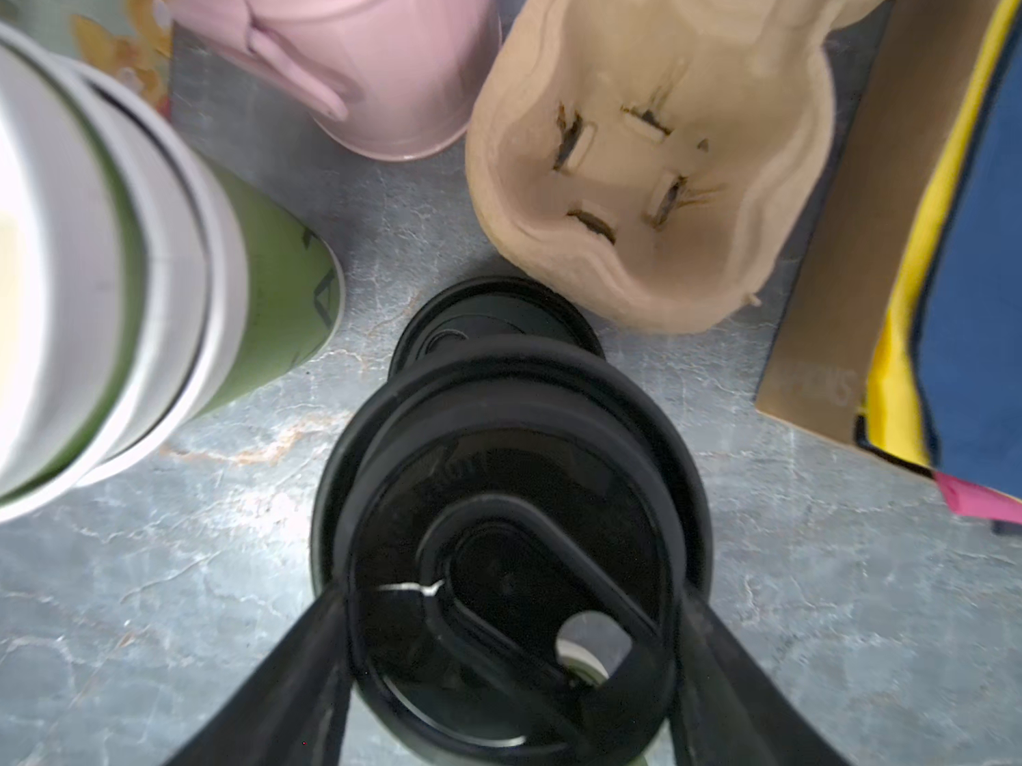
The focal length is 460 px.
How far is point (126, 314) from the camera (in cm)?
7.7
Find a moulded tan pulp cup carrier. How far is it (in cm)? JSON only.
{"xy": [655, 116], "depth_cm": 18.2}
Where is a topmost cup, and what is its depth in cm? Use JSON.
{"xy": [368, 28], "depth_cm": 11.2}
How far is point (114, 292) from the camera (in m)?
0.07
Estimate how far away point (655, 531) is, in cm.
8.9
